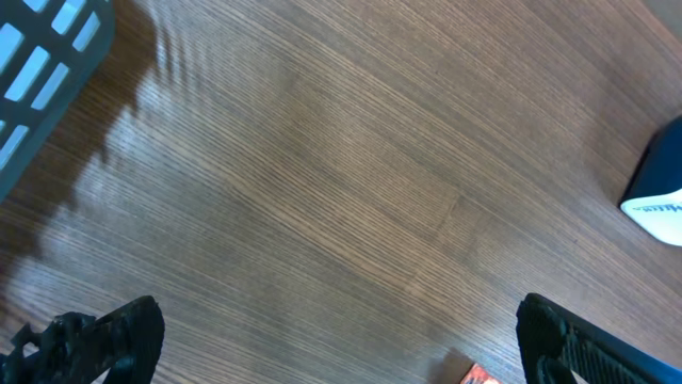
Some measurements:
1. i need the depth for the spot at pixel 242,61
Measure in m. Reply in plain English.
From where the picture was taken, the spot at pixel 242,61 is about 0.250 m away.
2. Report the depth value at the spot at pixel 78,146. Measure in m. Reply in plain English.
From the lens, the spot at pixel 78,146 is about 0.222 m away.
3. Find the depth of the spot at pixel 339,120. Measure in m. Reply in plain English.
The image puts the spot at pixel 339,120 at a depth of 0.268 m.
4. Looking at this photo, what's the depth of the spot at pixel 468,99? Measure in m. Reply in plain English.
Looking through the camera, the spot at pixel 468,99 is about 0.299 m away.
